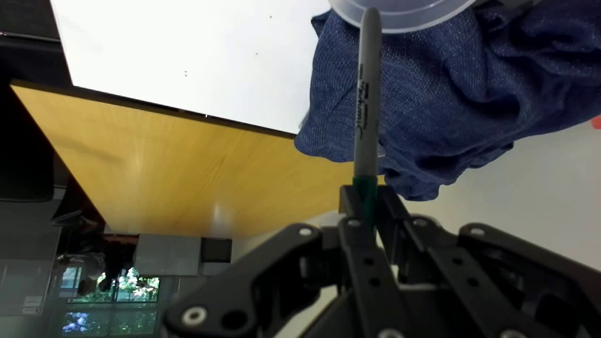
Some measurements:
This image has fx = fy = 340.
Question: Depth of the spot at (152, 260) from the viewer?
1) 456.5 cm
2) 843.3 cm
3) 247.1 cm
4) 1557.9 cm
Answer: 1

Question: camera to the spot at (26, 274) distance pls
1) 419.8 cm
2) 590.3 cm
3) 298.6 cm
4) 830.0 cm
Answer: 1

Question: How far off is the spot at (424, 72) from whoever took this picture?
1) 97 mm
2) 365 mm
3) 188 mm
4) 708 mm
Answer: 2

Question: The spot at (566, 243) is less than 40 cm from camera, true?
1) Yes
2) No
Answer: 2

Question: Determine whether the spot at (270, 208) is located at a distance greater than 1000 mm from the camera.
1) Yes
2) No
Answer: 1

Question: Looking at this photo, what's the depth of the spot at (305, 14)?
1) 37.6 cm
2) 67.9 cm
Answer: 1

